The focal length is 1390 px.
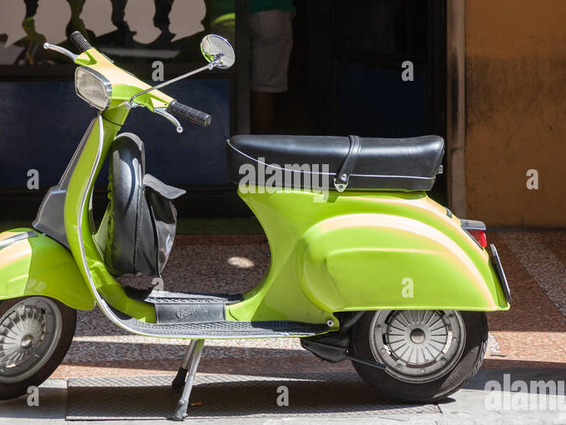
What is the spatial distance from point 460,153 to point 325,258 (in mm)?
3635

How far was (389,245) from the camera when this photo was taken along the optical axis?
18.2ft

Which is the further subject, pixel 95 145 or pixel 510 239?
pixel 510 239

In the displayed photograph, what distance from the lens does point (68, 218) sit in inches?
218

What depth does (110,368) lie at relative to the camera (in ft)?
20.8

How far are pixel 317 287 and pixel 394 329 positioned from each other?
38 centimetres

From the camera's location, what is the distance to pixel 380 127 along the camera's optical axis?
9792 millimetres

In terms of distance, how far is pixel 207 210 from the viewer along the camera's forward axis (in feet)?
30.3

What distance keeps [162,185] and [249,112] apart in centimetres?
359

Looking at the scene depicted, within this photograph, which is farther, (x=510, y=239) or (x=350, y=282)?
(x=510, y=239)

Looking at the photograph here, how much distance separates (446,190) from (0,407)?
421 centimetres

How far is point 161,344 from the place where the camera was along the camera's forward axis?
6822 mm

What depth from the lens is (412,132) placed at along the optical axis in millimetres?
9471

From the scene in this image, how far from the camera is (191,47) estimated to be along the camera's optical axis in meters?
9.09

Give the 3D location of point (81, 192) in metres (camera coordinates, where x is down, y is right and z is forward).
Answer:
(-0.08, -0.80, 5.53)

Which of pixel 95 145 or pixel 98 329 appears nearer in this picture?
pixel 95 145

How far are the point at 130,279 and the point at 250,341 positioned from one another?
1.68 m

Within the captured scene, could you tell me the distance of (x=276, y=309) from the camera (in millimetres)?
5686

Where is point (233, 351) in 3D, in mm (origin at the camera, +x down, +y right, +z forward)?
(663, -237, 6653)

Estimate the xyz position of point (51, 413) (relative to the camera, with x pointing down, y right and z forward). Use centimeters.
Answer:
(82, -95, 568)

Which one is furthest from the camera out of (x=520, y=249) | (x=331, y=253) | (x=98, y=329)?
(x=520, y=249)

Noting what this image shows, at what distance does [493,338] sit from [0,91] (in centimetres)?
391

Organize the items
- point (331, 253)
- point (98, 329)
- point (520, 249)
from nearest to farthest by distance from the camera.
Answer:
point (331, 253), point (98, 329), point (520, 249)
